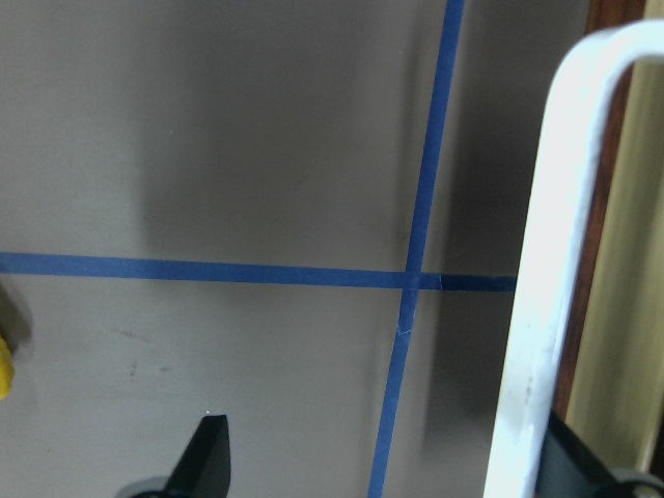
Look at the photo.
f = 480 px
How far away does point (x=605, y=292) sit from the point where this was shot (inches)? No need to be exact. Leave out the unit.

7

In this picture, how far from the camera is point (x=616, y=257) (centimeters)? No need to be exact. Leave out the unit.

17

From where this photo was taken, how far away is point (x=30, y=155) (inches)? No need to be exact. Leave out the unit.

8

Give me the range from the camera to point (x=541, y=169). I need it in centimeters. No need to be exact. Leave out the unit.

13

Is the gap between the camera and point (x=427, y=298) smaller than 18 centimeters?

nope

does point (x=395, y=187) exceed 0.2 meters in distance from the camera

yep

